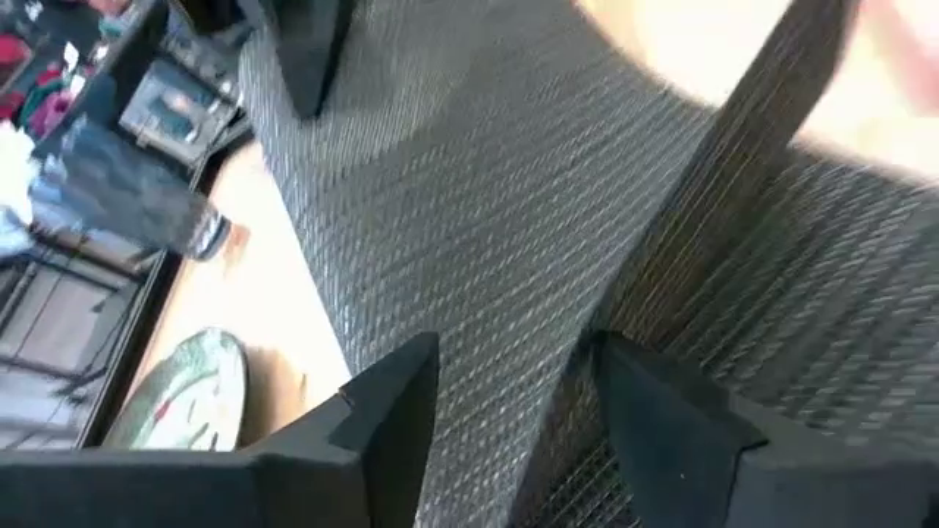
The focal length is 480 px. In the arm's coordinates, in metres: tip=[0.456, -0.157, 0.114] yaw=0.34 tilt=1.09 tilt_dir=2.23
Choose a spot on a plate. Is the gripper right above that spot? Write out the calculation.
Plate: pixel (184, 409)
Going straight down, the gripper lands at: (646, 464)
Offset right in the image ≈ -0.352 m
Offset up in the image ≈ 0.090 m
Image right, in the arm's axes = (cos(yaw), sin(yaw)) = (cos(0.34), sin(0.34)) = (0.943, 0.333)
Image up, in the arm's axes = (-sin(yaw), cos(yaw)) = (-0.333, 0.943)
Move = offset right × image right + offset up × image up = -0.352 × (0.943, 0.333) + 0.090 × (-0.333, 0.943) = (-0.362, -0.032) m
Target = tip + move = (0.456, -0.157) + (-0.362, -0.032) = (0.094, -0.189) m
Length of the move = √((-0.362)² + (-0.032)²) = 0.363 m
Lined up (within 0.02 m)? 0.363 ≥ 0.02, so no
